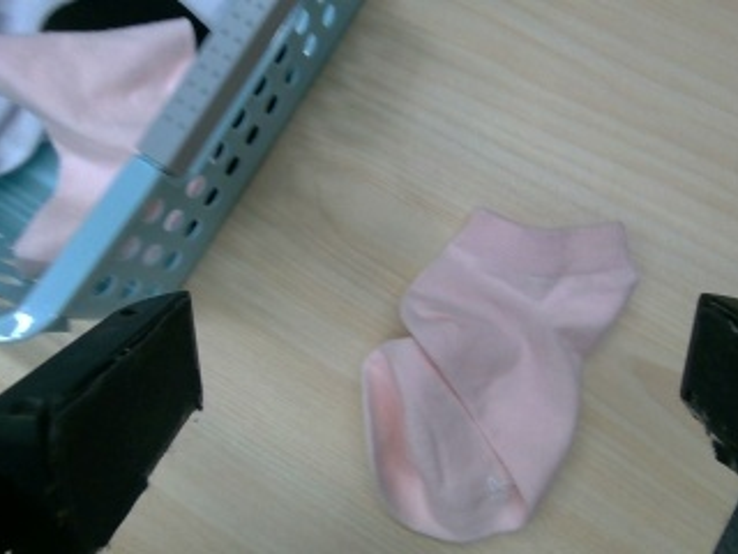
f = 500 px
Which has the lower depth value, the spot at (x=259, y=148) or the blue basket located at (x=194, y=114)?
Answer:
the blue basket located at (x=194, y=114)
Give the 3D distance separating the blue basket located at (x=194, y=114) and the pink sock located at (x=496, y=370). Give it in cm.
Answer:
14.5 centimeters
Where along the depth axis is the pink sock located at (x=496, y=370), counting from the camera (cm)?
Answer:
20.4 centimeters
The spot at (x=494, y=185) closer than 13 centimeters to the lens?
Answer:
no
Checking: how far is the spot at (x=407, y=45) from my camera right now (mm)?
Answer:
228 millimeters
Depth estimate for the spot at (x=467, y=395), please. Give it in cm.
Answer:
20.4 centimeters
